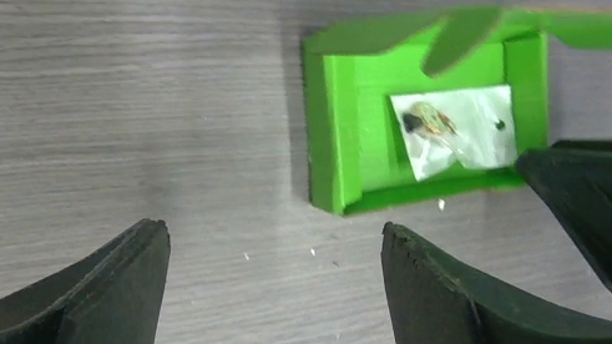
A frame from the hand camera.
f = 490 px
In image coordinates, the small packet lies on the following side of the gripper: right.
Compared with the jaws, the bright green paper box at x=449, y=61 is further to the right in the image.
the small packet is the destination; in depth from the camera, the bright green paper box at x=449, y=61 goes farther
